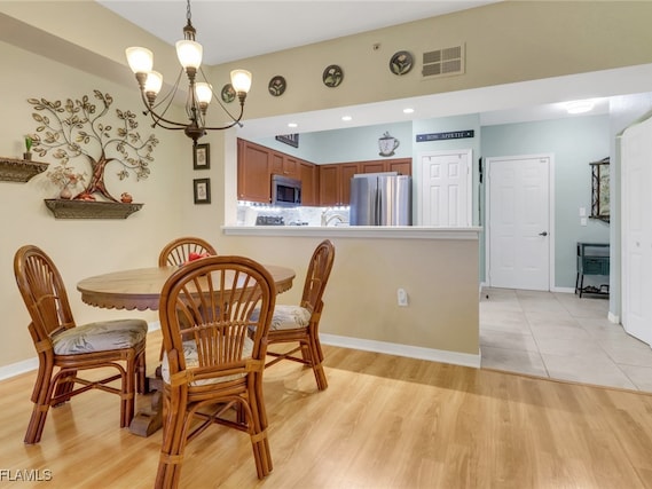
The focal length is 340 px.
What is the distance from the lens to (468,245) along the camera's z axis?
8.54 ft

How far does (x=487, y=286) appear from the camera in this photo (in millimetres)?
5864

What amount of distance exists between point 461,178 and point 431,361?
3070mm

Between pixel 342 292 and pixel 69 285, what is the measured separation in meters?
2.30

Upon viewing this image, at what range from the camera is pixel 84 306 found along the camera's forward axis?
3087mm

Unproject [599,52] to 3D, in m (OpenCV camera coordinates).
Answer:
(1.89, -1.33, 2.29)

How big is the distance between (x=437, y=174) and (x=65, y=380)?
4713 millimetres

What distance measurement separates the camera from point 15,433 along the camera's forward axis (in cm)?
186

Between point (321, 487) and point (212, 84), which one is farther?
point (212, 84)

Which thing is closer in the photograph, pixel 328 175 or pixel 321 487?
pixel 321 487

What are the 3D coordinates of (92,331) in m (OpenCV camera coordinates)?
(-1.22, 0.45, 1.84)

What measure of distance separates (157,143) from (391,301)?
287 cm

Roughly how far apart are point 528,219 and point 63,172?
612 cm

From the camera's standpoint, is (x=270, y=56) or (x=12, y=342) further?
(x=270, y=56)

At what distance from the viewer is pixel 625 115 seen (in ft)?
10.8

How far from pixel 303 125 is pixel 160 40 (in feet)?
4.83

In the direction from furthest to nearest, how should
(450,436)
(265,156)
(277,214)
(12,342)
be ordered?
(277,214) > (265,156) > (12,342) > (450,436)

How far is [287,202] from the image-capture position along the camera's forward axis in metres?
5.03

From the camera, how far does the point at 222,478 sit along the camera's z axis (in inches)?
58.6

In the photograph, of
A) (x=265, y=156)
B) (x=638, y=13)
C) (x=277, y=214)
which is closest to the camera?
(x=638, y=13)

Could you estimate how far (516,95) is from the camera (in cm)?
278

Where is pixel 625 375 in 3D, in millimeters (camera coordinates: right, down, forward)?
(2156, 940, 2390)

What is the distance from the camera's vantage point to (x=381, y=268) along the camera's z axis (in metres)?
2.96
